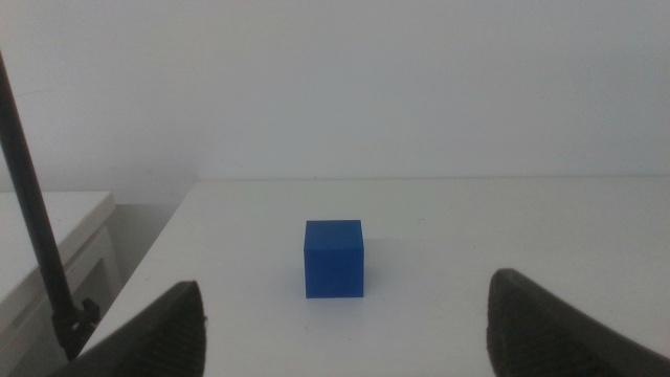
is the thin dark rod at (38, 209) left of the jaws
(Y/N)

Y

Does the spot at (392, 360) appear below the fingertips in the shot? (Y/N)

Y

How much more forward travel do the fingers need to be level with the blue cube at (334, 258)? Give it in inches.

10.0 inches

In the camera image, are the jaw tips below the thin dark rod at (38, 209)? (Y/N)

Y

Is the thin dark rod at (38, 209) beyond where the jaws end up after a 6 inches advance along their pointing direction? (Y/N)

Y

